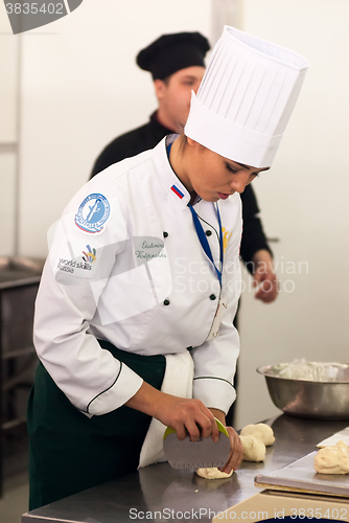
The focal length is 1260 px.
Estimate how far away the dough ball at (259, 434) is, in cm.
295.3
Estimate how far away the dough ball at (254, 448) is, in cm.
282.9
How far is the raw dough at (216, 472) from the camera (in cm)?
271.1
